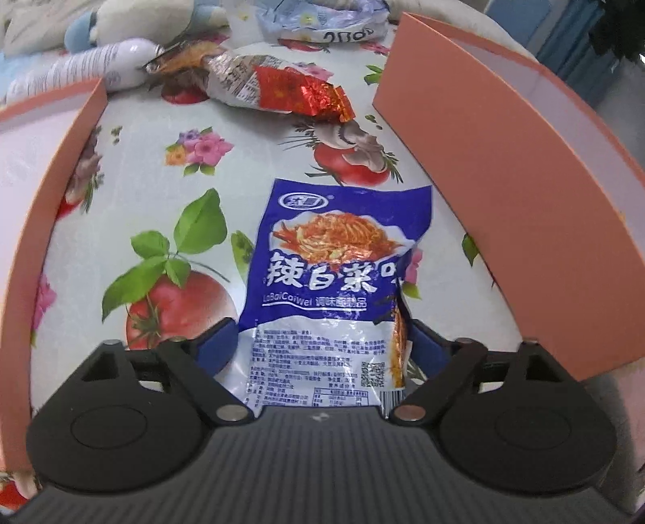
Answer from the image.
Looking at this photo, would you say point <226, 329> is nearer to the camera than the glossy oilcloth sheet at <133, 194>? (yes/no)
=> yes
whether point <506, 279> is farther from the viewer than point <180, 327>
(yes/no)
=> yes
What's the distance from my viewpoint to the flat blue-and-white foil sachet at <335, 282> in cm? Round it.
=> 17
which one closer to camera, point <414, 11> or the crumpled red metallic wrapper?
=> crumpled red metallic wrapper
